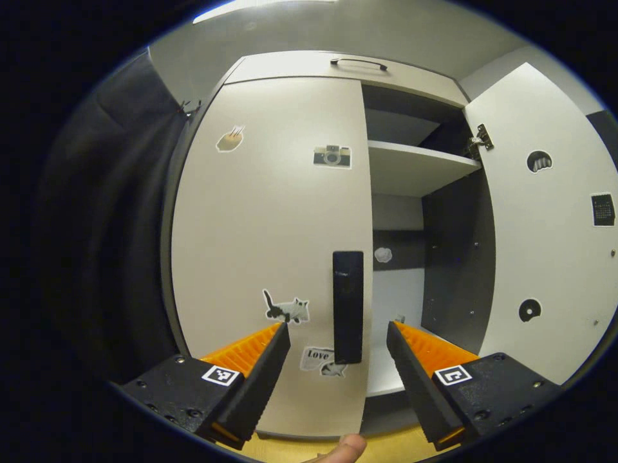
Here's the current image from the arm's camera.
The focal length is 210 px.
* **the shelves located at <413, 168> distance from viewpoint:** 0.336 metres.
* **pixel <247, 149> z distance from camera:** 0.237 metres.
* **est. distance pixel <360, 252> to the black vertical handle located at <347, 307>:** 0.063 metres.
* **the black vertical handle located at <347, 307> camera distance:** 0.184 metres.
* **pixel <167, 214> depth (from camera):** 0.222 metres.
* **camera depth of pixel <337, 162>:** 0.237 metres.
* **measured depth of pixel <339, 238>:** 0.225 metres.
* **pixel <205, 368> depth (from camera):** 0.068 metres.
